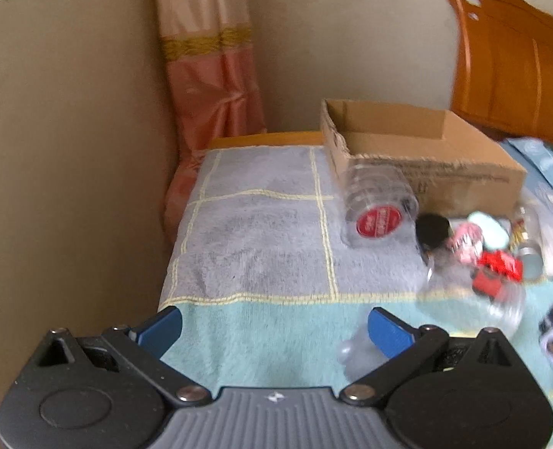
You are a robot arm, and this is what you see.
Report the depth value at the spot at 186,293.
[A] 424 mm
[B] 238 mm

B

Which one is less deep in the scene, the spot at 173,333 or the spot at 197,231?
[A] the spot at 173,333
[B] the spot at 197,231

A

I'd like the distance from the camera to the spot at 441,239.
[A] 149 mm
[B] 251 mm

B

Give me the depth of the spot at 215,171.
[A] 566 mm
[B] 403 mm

B

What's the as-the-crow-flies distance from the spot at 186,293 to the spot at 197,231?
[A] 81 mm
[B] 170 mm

A

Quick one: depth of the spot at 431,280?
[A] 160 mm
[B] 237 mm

B

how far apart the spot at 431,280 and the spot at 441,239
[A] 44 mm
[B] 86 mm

A

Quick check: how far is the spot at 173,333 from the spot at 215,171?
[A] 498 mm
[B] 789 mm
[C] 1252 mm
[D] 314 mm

D

